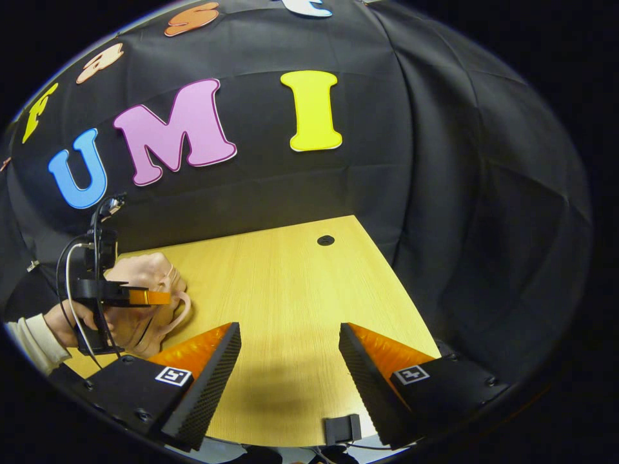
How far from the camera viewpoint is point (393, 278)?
1.593ft

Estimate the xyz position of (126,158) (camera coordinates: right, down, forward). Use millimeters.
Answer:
(-565, -276, 421)

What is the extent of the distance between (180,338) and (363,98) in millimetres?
916

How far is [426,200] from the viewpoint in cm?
70.9

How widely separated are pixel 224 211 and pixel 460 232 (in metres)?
0.862

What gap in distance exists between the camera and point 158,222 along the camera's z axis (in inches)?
23.99

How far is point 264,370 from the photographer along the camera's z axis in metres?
0.292

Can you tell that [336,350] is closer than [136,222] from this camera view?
Yes

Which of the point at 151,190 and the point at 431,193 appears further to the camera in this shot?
the point at 431,193

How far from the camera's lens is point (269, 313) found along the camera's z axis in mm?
427

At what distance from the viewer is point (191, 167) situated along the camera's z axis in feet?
1.729

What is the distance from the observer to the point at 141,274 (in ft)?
1.108

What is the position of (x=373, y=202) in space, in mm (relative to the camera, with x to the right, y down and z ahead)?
(252, -132, 777)

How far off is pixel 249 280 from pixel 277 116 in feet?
1.753

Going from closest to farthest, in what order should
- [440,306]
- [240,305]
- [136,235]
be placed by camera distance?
[240,305] < [136,235] < [440,306]

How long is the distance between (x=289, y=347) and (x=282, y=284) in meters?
0.200

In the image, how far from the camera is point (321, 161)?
63.1 centimetres

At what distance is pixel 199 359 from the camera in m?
0.080

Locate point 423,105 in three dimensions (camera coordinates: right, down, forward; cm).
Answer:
(43.0, -51.2, 52.3)

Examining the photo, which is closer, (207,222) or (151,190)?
(151,190)

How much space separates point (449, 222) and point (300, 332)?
2.198 ft

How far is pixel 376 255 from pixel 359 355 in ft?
1.663

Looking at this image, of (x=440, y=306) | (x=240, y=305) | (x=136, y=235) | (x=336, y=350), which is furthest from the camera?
(x=440, y=306)
